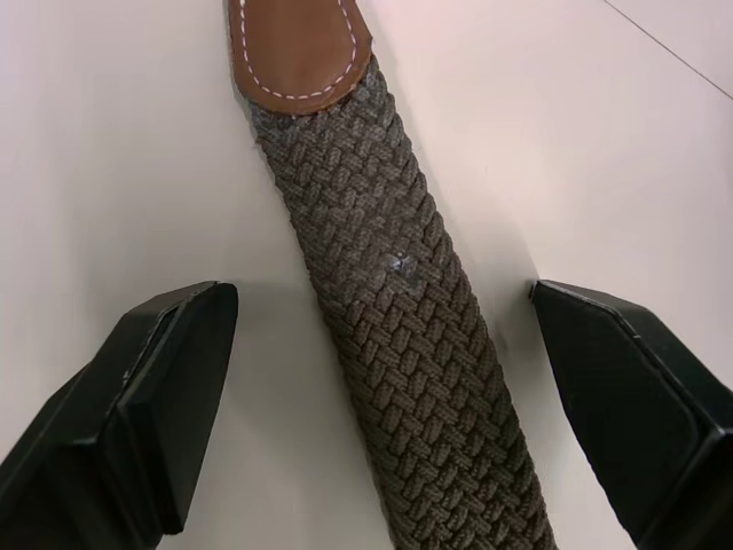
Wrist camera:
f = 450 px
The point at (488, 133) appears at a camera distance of 10.9cm.
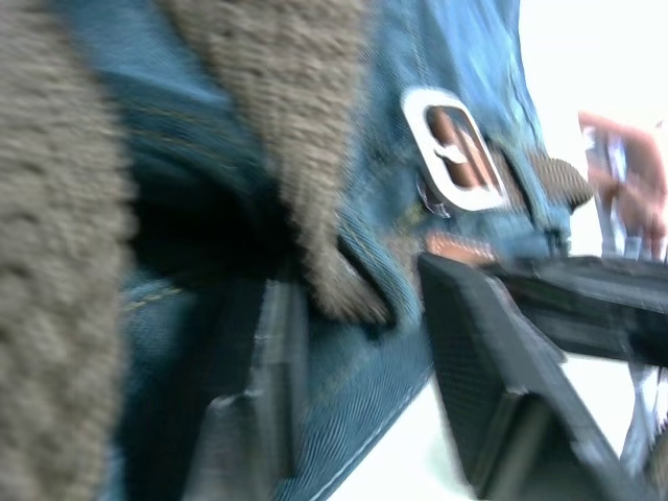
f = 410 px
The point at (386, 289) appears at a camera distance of 9.6cm.
